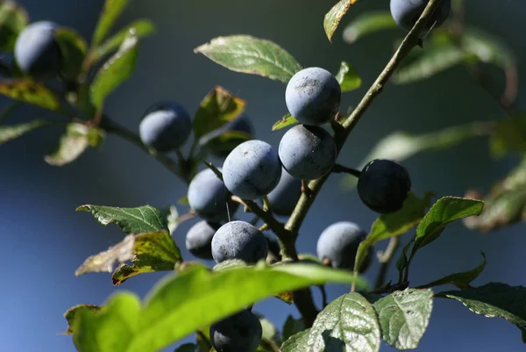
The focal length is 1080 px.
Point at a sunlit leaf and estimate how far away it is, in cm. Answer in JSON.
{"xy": [251, 56], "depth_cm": 22.8}
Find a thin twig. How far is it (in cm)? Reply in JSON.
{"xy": [386, 261], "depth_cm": 24.3}
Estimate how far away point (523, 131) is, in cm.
34.9
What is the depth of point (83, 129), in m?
0.280
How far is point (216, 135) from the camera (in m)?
0.265
